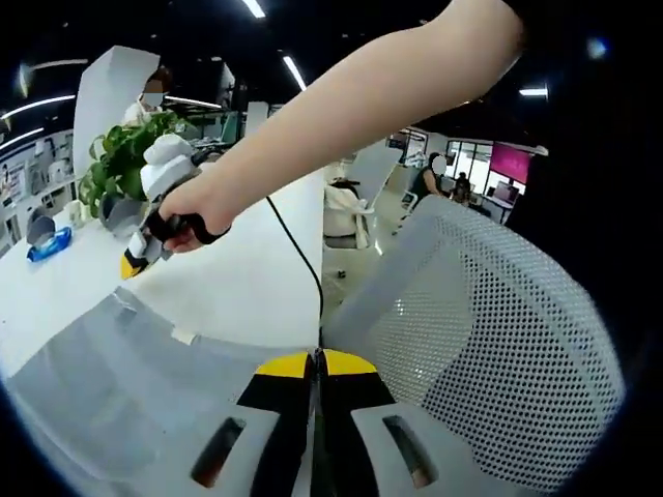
[request] Next: the surface at 305,335 or the surface at 445,304, which is closer to the camera?
[reply] the surface at 445,304
[request] I want to know how far the surface at 480,322 is from the surface at 305,335.
[reply] ~18.6 centimetres
[request] What is the distance between the camera and the surface at 480,322?
[reply] ~11.3 centimetres
[request] i need the depth for the surface at 479,391
[reply] ~9.3 centimetres
[request] From the camera, how far is the surface at 234,315?
[reply] ~24.7 centimetres
[request] Depth to the surface at 401,292, please.
[reply] ~18.6 centimetres
[request] Find the distance between the surface at 258,403 and the camera.
[reply] ~6.2 centimetres
